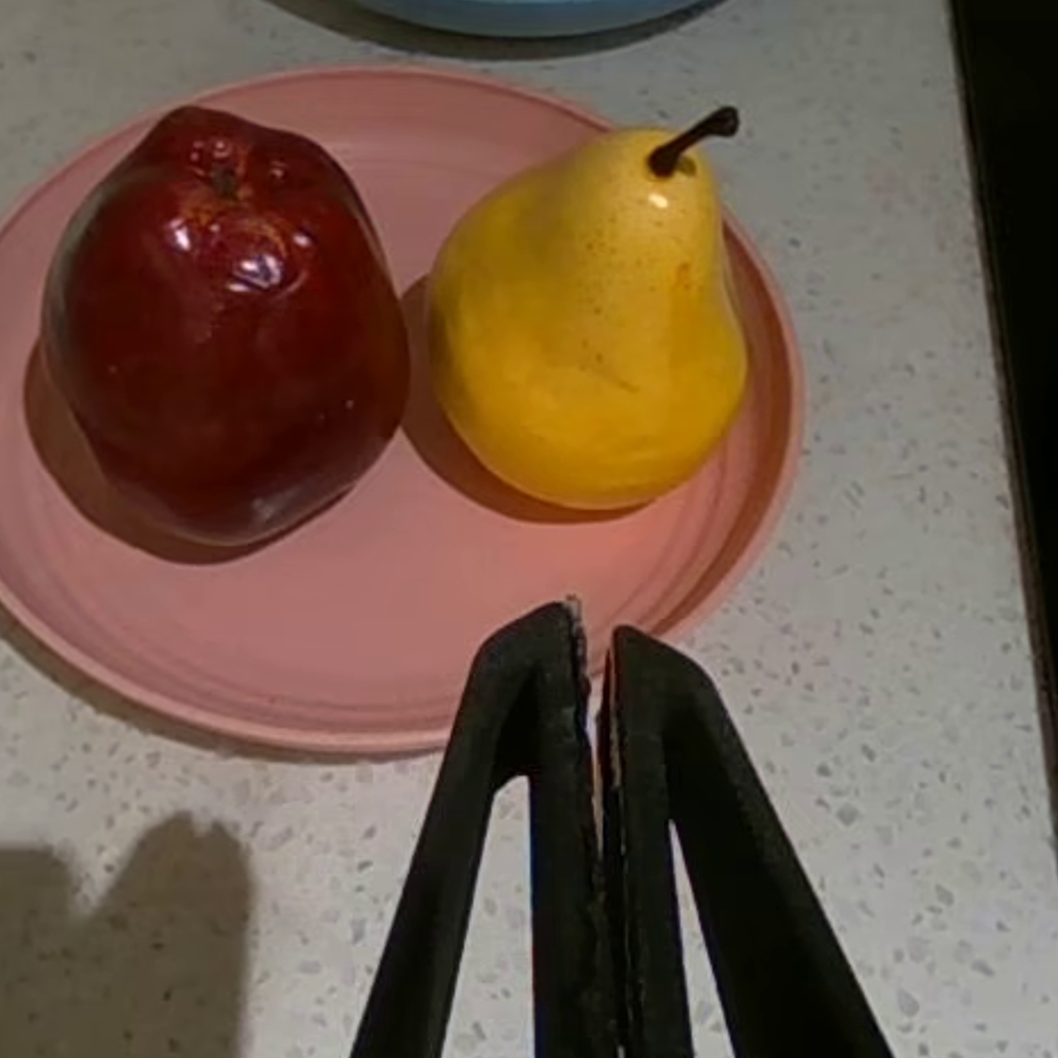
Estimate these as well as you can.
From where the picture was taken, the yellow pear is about twenty-nine centimetres away.
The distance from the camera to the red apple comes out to twenty-seven centimetres.
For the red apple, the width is seven centimetres.
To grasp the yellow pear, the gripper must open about six centimetres.
